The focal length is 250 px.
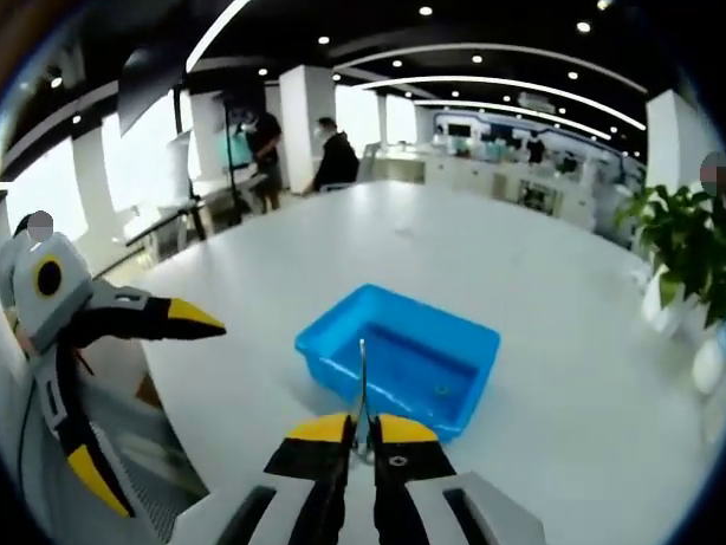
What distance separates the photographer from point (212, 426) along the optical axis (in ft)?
0.611

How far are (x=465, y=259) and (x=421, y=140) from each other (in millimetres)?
5309

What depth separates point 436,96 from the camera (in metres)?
4.253

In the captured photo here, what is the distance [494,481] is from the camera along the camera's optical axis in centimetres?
13.4

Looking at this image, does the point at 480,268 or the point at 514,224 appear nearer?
the point at 480,268

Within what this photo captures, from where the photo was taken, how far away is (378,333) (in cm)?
29.8

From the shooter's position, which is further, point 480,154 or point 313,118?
point 480,154

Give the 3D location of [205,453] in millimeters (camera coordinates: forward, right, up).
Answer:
(158, -153, -170)

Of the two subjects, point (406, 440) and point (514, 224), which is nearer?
point (406, 440)

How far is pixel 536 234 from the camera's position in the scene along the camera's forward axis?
1.956ft

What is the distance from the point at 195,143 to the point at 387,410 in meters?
4.250

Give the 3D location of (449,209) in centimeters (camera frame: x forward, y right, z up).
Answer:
(75.7, 27.8, 20.4)

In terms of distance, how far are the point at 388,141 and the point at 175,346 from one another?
5421mm

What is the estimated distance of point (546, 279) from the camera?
39.7cm

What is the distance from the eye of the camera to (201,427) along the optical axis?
18.3 cm

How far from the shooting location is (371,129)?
4348 millimetres

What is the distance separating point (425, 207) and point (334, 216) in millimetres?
295

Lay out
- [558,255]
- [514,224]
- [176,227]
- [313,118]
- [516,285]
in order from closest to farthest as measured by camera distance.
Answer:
[516,285]
[558,255]
[514,224]
[176,227]
[313,118]

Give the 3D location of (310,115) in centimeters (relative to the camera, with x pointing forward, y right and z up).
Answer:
(304.8, -73.7, 227.8)

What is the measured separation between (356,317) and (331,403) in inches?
4.26

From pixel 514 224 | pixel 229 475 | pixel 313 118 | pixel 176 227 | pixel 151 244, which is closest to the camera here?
pixel 229 475

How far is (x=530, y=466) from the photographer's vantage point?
136mm

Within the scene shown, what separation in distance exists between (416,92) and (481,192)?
11.741 feet
